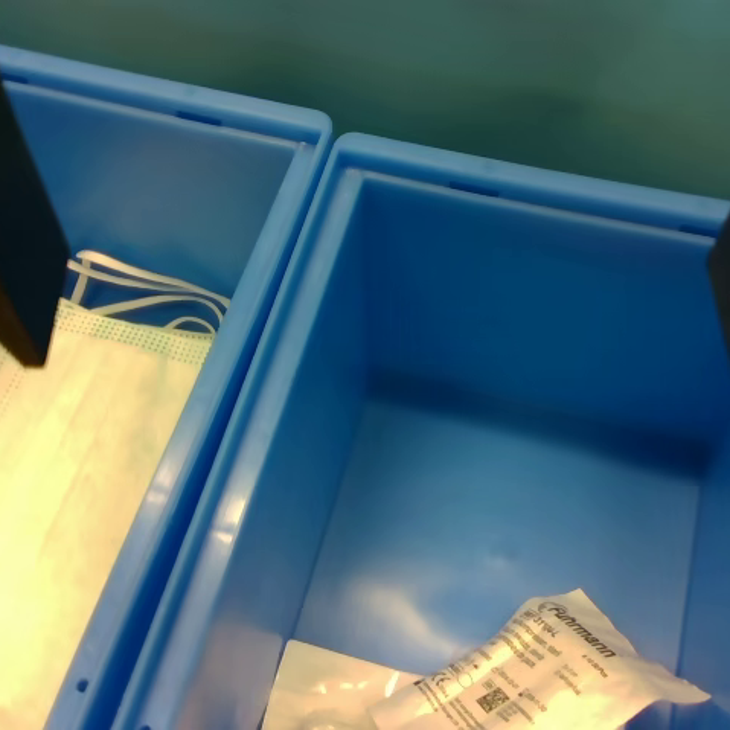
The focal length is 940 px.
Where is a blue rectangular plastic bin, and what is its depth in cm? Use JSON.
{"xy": [493, 413], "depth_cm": 37.8}
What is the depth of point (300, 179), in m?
0.283
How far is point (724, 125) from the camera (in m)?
0.349
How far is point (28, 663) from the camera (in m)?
0.326
